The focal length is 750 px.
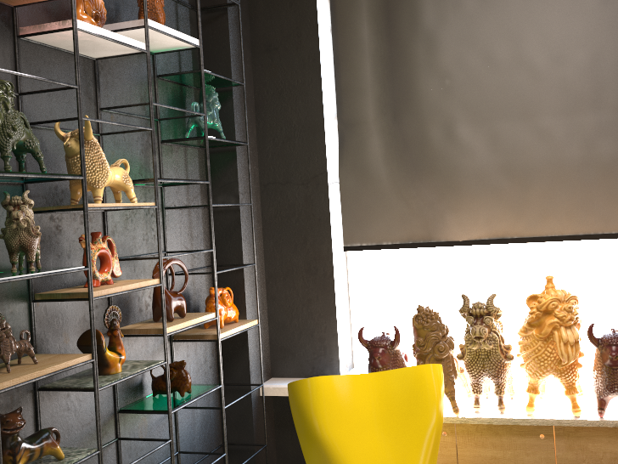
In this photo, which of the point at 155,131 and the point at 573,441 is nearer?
the point at 573,441

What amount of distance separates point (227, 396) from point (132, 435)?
909 mm

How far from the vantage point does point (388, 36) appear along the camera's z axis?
424cm

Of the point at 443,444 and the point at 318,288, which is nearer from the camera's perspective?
the point at 443,444

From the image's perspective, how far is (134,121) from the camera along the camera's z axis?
3.64 meters

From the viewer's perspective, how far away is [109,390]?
337 cm

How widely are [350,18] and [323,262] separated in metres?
1.43

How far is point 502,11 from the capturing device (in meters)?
4.02

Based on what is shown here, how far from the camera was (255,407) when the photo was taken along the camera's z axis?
4.35 meters

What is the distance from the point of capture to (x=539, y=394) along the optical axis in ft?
11.5

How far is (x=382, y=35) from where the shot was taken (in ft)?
14.0

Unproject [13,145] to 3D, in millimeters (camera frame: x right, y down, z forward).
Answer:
(-989, -290, 2554)

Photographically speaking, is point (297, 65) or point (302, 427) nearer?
point (302, 427)

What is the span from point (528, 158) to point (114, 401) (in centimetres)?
242

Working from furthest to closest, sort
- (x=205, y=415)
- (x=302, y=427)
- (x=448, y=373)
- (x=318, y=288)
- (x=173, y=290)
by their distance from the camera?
(x=318, y=288) > (x=205, y=415) > (x=173, y=290) > (x=448, y=373) > (x=302, y=427)

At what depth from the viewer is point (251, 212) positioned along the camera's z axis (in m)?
4.22

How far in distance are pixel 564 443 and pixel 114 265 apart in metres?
2.16

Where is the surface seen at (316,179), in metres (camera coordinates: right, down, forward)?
(0.04, -0.31, 4.43)

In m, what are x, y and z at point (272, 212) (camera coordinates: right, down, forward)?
(-0.22, -0.12, 4.53)

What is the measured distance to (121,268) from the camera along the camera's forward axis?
3.49 metres

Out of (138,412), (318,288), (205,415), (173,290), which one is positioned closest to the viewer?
(138,412)

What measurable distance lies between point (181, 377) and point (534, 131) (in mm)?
2229

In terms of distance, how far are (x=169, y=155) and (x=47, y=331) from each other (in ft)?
4.12
